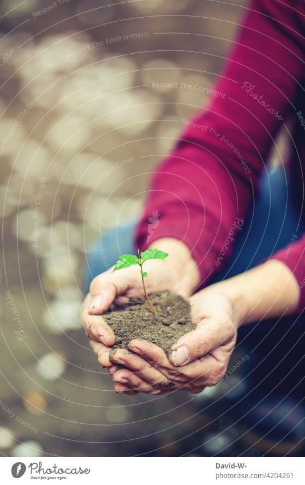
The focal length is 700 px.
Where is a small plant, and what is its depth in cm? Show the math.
Position in the image: (140, 261)
Opposite edges: (137, 249), (156, 316)
Apparent size = √((156 - 137)² + (316 - 249)²) = 70 px
Physical size ≈ 7.5 cm
Distance from the camera = focal length · physical size / apparent size = 700 · 7.5 / 70 = 75.0 cm
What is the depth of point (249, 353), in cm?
99.7
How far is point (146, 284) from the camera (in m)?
0.862
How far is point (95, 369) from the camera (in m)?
1.151
